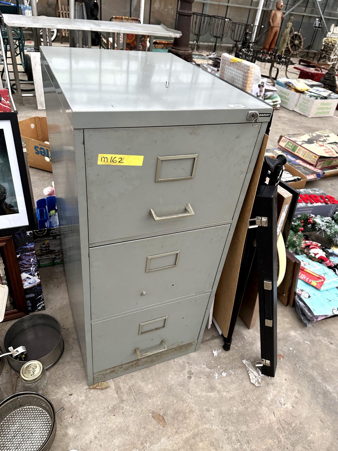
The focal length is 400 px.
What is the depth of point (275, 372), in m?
1.474
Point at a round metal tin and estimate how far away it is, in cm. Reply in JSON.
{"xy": [35, 340], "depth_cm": 145.2}
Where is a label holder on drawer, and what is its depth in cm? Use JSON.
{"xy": [175, 157], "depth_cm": 97.3}
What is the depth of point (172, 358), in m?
1.477
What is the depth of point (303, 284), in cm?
178.1
